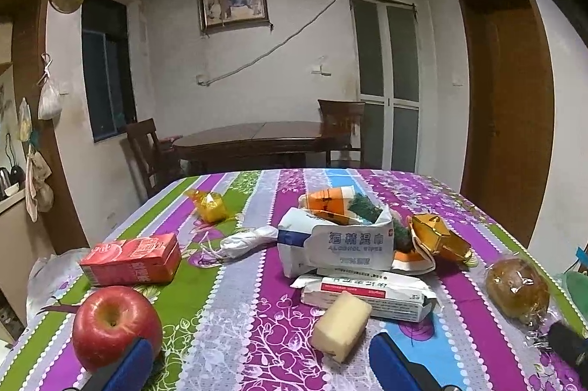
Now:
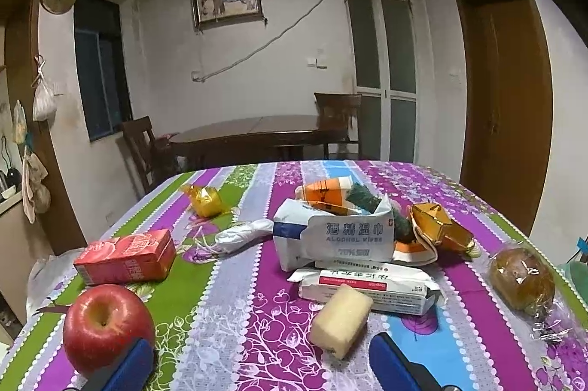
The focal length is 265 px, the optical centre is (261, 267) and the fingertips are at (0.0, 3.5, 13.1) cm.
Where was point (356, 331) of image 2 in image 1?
[356, 336]
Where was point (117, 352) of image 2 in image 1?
[123, 352]
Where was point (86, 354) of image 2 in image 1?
[96, 353]
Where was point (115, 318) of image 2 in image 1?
[125, 319]
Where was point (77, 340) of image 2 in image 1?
[88, 339]
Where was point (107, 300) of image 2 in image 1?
[116, 301]
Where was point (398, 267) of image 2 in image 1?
[397, 275]
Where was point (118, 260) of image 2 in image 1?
[124, 262]
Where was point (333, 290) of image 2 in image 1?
[335, 296]
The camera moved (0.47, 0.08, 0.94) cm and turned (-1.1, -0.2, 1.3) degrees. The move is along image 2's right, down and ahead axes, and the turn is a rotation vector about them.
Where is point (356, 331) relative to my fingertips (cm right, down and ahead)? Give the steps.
Match in image 1: (356, 336)
Lens distortion: small
Without the rotation = (356, 336) rotated by (1.1, 0.2, -1.3) degrees = (358, 329)
Disparity in x = 358 - 356 = 2 px, too small to triangulate
Depth by eye ≈ 17.2 cm
Right of the camera ≈ 6.6 cm
Down from the camera ≈ 4.4 cm
Offset = (right, down, depth) - fingertips = (6.6, 4.4, 17.2) - (0.0, 3.5, 13.1) = (6.6, 0.9, 4.1) cm
Is that point where the fingertips would close? no
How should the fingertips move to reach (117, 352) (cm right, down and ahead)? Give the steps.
Match in image 1: (123, 352)
Lens distortion: too large to triangulate
Depth by eye ≈ 14.5 cm
Right of the camera ≈ -9.2 cm
Down from the camera ≈ 5.4 cm
Offset = (right, down, depth) - fingertips = (-9.2, 5.4, 14.5) - (0.0, 3.5, 13.1) = (-9.2, 1.9, 1.4) cm
Is that point where the fingertips would close? no
